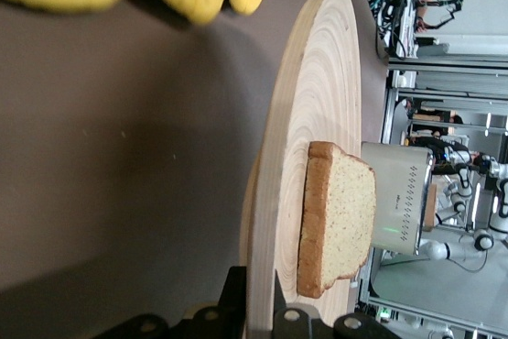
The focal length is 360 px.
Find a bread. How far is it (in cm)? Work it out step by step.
Location: (340, 181)
Edges: (331, 285), (344, 152)
Apparent size = sqrt((344 - 331)^2 + (285 - 152)^2) = 134 px
True size ≈ 8.2 cm
Depth = focal length * true size / apparent size = 360 * 8.2 / 134 = 22.0 cm
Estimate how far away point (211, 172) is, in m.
0.28
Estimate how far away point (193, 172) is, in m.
0.25
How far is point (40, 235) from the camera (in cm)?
15.2
